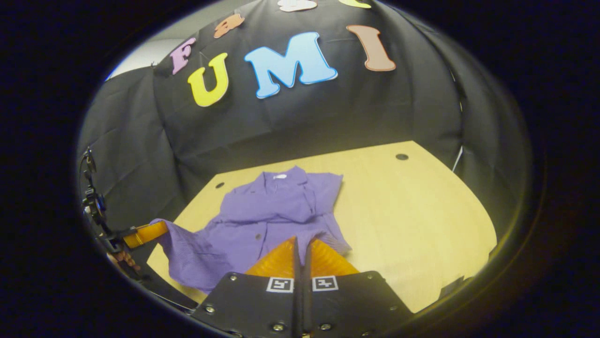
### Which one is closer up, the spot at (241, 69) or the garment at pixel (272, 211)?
the garment at pixel (272, 211)

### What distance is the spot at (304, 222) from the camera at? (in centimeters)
32.5 centimeters

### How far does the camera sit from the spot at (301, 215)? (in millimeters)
331 millimeters

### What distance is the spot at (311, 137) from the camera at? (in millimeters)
632 millimeters

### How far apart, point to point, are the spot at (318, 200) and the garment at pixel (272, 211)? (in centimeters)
11.9 centimeters

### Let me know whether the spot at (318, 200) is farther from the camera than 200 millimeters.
yes

